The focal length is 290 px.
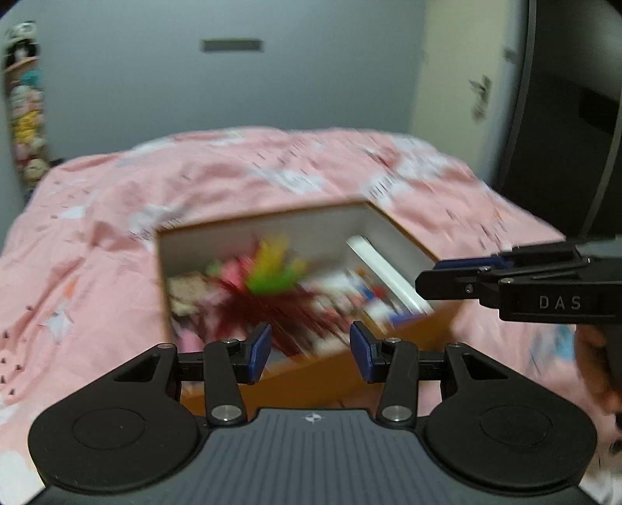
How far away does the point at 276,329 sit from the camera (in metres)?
0.267

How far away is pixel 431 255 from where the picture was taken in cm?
32.5

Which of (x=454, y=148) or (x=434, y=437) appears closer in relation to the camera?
(x=434, y=437)

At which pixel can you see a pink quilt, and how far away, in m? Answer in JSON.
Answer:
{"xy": [97, 241], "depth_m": 0.428}

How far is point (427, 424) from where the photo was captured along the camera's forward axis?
0.178 feet

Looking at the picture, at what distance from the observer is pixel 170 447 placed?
4.5cm

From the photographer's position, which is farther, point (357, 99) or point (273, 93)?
point (357, 99)

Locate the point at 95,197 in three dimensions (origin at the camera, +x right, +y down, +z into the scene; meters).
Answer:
(-0.423, -0.121, 0.442)

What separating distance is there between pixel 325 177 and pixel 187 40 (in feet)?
5.296

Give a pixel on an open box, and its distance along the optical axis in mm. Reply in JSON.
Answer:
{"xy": [268, 225], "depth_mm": 374}

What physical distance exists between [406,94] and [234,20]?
1.659 m

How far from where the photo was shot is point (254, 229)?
1.203 ft

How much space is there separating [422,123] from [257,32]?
5.506 ft

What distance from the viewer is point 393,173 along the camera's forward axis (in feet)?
2.776

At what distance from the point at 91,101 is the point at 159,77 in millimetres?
514

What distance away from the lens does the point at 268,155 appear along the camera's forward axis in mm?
818

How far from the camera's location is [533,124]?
145.9 cm

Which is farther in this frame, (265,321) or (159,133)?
(159,133)

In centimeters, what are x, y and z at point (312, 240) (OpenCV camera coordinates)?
(0.0, -2.8, 42.4)
